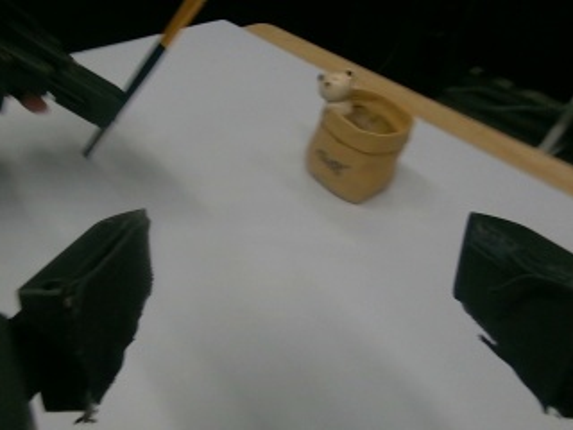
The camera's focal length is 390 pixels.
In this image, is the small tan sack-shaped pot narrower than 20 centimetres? Yep
